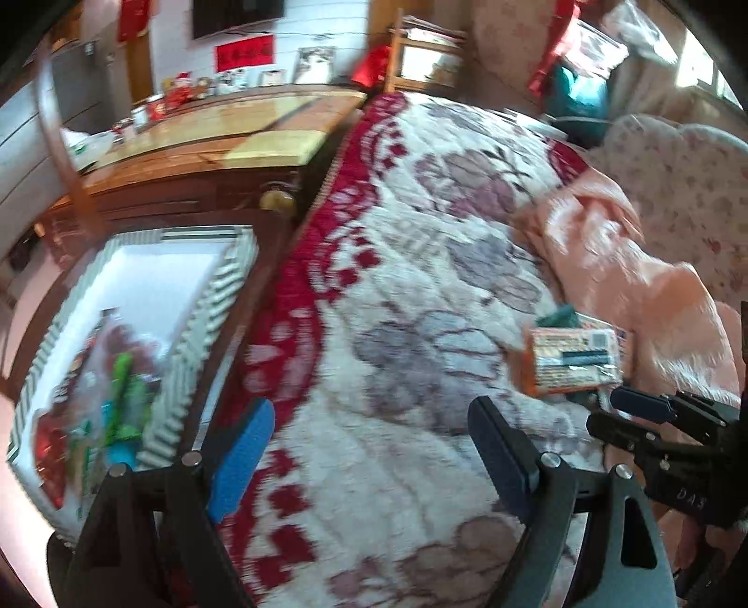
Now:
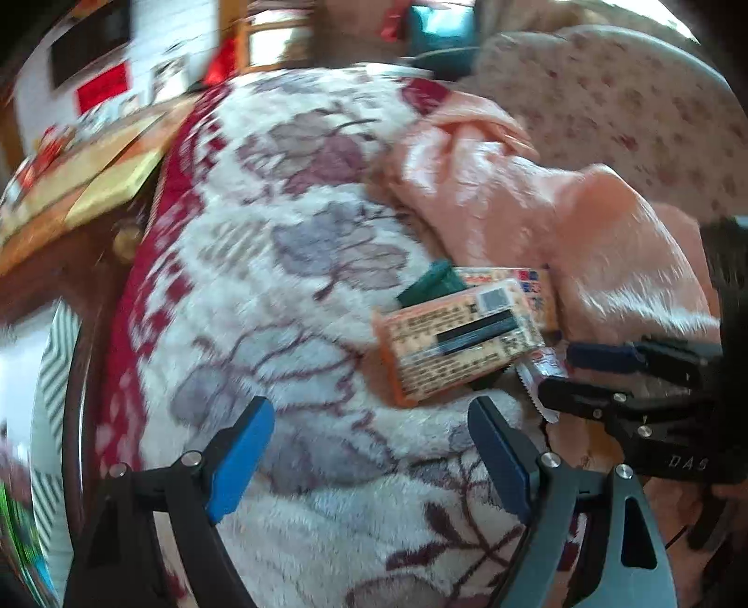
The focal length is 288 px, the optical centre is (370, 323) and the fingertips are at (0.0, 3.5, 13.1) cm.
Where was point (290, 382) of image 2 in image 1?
[458, 355]
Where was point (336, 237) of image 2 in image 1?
[493, 263]
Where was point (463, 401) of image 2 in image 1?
[563, 404]
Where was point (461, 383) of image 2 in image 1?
[567, 389]
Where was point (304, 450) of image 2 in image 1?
[466, 402]
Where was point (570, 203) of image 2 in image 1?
[659, 287]
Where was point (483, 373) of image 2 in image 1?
[581, 388]
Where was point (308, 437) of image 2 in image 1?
[470, 394]
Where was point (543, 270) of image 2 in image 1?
[631, 332]
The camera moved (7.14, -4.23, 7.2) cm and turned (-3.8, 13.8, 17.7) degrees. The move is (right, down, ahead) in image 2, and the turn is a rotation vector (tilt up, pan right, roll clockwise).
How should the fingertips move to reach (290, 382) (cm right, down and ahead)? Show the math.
Match in image 1: (458, 355)
Lens distortion: too large to triangulate
Depth by eye ≈ 17.6 cm
Right of the camera ≈ -5.1 cm
Down from the camera ≈ 3.8 cm
Offset = (right, down, depth) - fingertips = (-5.1, 3.8, 17.6) - (0.0, 3.5, 13.1) = (-5.1, 0.3, 4.5) cm
Would closing now pinch that exact spot? no
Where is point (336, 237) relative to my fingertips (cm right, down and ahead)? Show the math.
Match in image 1: (493, 263)
Lens distortion: too large to triangulate
Depth by eye ≈ 26.9 cm
Right of the camera ≈ -3.3 cm
Down from the camera ≈ -8.3 cm
Offset = (right, down, depth) - fingertips = (-3.3, -8.3, 26.9) - (0.0, 3.5, 13.1) = (-3.3, -11.8, 13.8) cm
Would closing now pinch that exact spot? no
